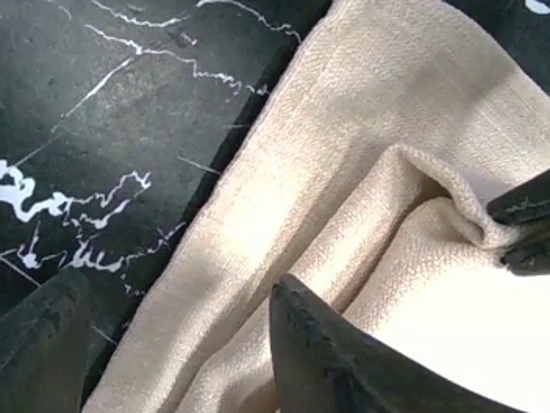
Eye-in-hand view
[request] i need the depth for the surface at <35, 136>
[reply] The depth is 5.2 inches.
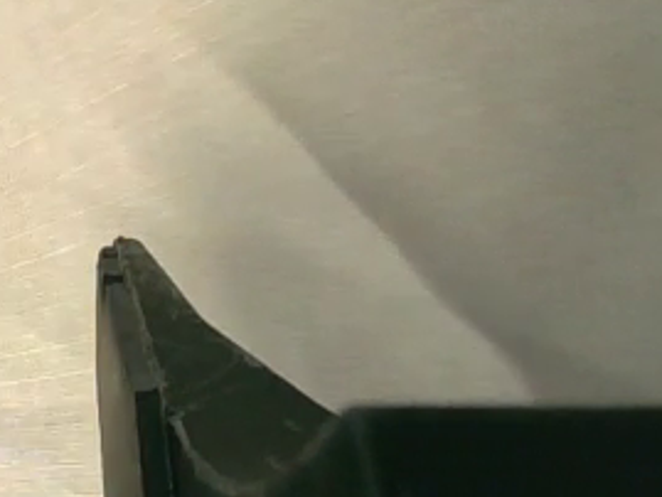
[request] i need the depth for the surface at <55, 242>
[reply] The depth is 8.8 inches.
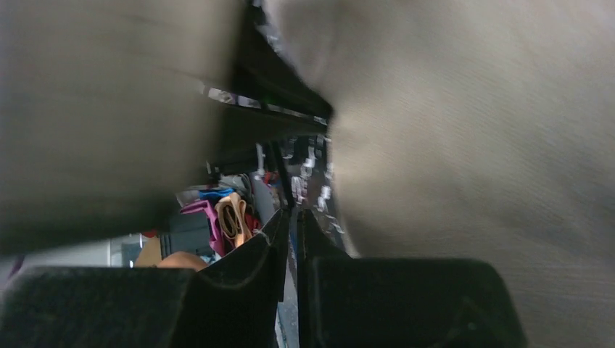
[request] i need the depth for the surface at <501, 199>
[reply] The depth is 3.3 inches.
